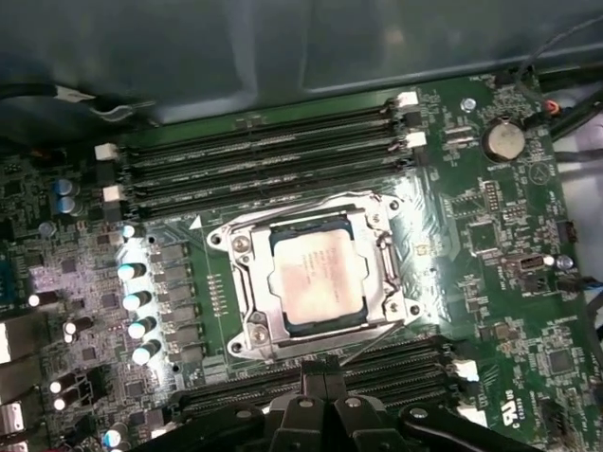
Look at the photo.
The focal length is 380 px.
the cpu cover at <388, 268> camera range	0.192 m.
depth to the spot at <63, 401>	0.171 m.
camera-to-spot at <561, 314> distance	0.204 m.
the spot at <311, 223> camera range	0.191 m.
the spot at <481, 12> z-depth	0.148 m.
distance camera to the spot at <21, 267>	0.185 m.
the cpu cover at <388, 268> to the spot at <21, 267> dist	0.184 m.
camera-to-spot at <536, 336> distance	0.202 m.
